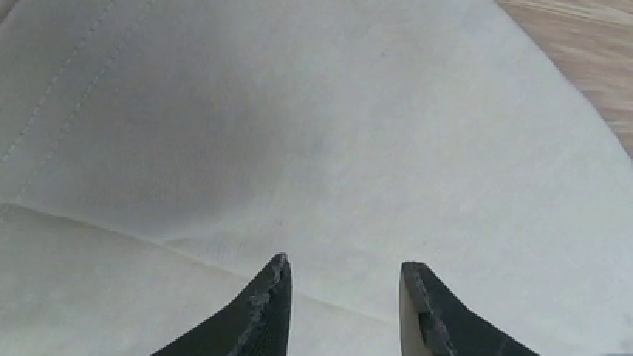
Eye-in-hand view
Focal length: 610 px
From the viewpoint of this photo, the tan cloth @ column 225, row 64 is 14.9 cm away.
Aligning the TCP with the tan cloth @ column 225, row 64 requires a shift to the left.
